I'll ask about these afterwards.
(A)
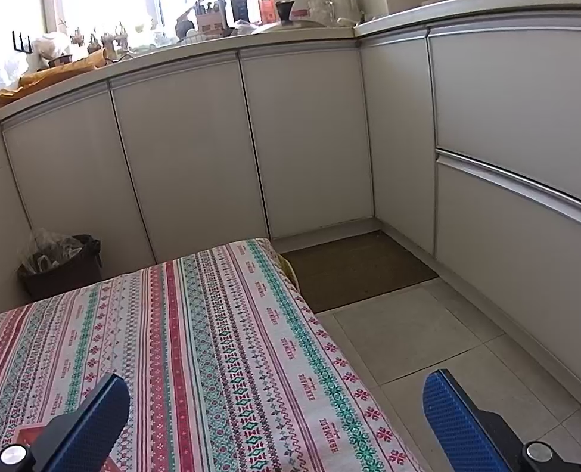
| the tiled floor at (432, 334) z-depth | 33.4 inches |
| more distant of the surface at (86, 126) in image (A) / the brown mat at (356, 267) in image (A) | the brown mat at (356, 267) in image (A) |
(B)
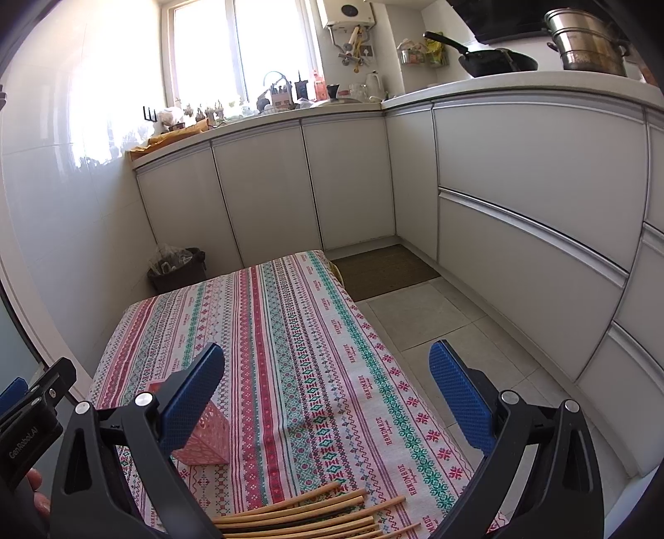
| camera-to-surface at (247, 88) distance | 52.5 inches |
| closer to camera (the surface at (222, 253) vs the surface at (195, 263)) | the surface at (195, 263) |
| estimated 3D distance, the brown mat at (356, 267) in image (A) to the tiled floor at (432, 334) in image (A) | 15.4 inches |
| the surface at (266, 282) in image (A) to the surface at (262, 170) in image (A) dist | 26.8 inches |
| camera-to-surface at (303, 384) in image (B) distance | 13.3 inches |
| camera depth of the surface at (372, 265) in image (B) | 48.6 inches |
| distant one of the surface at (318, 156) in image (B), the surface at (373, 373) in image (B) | the surface at (318, 156) in image (B) |
